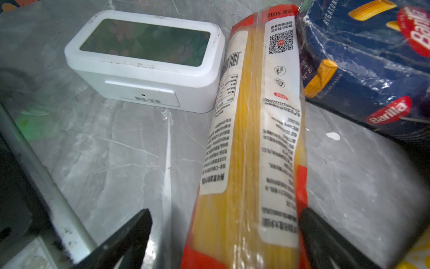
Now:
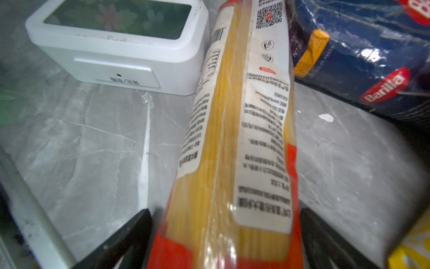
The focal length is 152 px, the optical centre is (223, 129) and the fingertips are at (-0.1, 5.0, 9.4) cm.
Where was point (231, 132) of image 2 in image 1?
[252, 157]
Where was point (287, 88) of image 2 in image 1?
[298, 114]
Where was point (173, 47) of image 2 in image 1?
[196, 74]
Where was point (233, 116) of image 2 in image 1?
[253, 140]
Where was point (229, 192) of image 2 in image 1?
[255, 212]
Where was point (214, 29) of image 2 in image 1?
[230, 52]
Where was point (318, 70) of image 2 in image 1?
[326, 93]
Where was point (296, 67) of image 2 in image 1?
[305, 89]
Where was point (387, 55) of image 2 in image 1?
[391, 85]
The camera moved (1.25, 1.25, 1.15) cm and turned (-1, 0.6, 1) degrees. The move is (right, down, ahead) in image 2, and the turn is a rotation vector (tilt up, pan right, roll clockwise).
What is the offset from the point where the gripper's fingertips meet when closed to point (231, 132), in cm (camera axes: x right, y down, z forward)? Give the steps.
Match in image 1: (252, 157)
Lens distortion: small, but non-square pixels can throw off triangulation
Depth: about 7.8 cm
Right of the camera = (x - centre x) * depth / focal length = (231 - 223) * 7.8 / 152 = 0.4 cm
Down from the camera = (y - centre y) * depth / focal length = (132 - 129) * 7.8 / 152 = 0.2 cm
Offset = (right, down, depth) - fingertips = (0.4, 0.2, 7.8) - (-0.1, 5.0, 9.4) = (0.5, -4.8, -1.6) cm
Would the fingertips close on that exact spot? no
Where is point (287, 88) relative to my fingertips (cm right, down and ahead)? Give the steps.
Match in image 1: (298, 114)
Lens distortion: small
Without the rotation = (298, 114) rotated by (1, -0.6, -1) degrees = (296, 110)
Disparity in y = 110 - 88 = 22 px
Pixels from centre = 110 - 129 = -19 px
Depth = (focal length * move down - pixels from centre * move ahead) / disparity = (152 * 1.25 - (-19) * 1.15) / 22 = (190 - (-21.85)) / 22 = 211.85 / 22 = 9.6 cm
Right of the camera = (x - centre x) * depth / focal length = (287 - 223) * 9.6 / 152 = 4.0 cm
Down from the camera = (y - centre y) * depth / focal length = (88 - 129) * 9.6 / 152 = -2.6 cm
Offset = (right, down, depth) - fingertips = (4.0, -2.6, 9.6) - (-0.1, 5.0, 9.4) = (4.1, -7.6, 0.2) cm
Would the fingertips close on that exact spot? no
